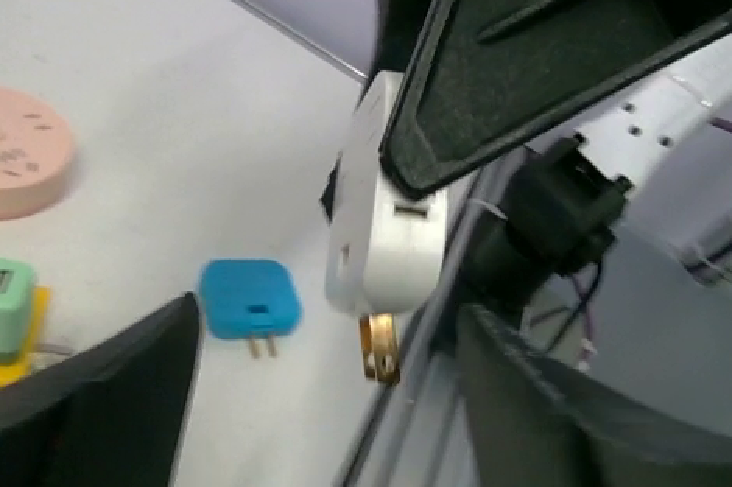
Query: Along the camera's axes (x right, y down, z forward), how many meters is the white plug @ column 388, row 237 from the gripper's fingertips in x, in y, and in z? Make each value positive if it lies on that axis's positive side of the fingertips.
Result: (0.013, -0.019, -0.025)
